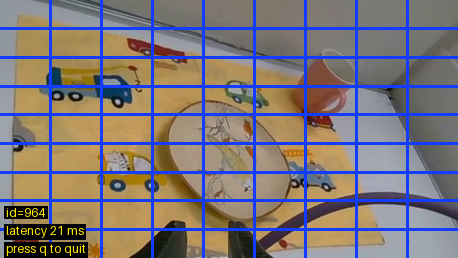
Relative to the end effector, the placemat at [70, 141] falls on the left.
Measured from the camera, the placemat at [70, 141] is 18 inches away.
